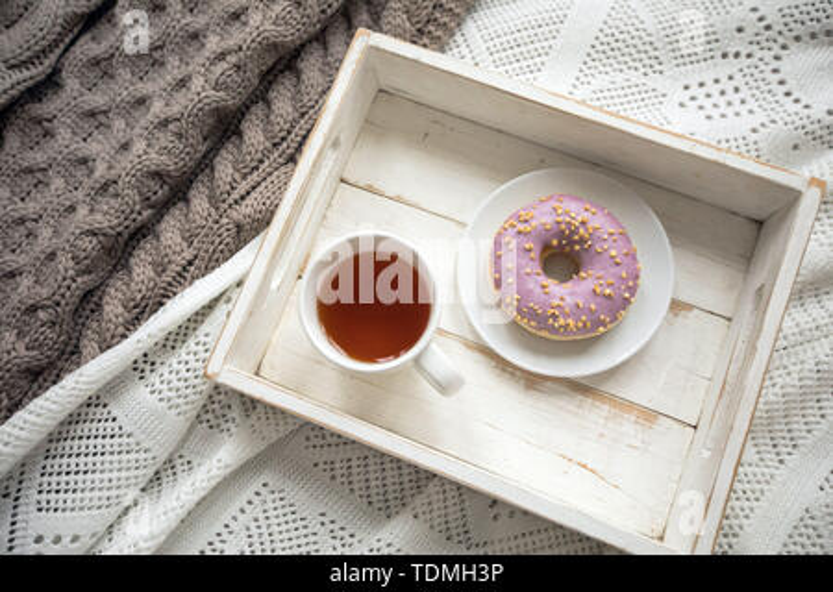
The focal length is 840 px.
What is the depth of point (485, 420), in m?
0.55
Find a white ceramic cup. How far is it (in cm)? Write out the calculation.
Position in the image: (422, 345)
Endpoints: (319, 250), (454, 391)
Span in pixels = sqrt((454 - 319)^2 + (391 - 250)^2) = 195 px
True span ≈ 12.1 cm
Depth = focal length * true span / span in pixels = 840 * 12.1 / 195 = 52.1 cm
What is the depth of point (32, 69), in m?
0.60
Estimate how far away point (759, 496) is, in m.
0.57
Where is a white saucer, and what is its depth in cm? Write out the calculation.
Position in the image: (582, 348)
Endpoints: (458, 272), (672, 280)
Span in pixels = sqrt((672 - 458)^2 + (280 - 272)^2) = 214 px
True span ≈ 14.4 cm
Depth = focal length * true span / span in pixels = 840 * 14.4 / 214 = 56.5 cm
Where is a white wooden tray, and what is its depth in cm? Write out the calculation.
Position in the image: (511, 415)
Endpoints: (295, 182), (750, 409)
Span in pixels = sqrt((750 - 295)^2 + (409 - 182)^2) = 508 px
True span ≈ 33.7 cm
Depth = focal length * true span / span in pixels = 840 * 33.7 / 508 = 55.7 cm
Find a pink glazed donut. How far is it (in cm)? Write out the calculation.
Position in the image: (589, 258)
Endpoints: (502, 226), (626, 309)
Span in pixels = sqrt((626 - 502)^2 + (309 - 226)^2) = 149 px
True span ≈ 9.8 cm
Depth = focal length * true span / span in pixels = 840 * 9.8 / 149 = 55.2 cm
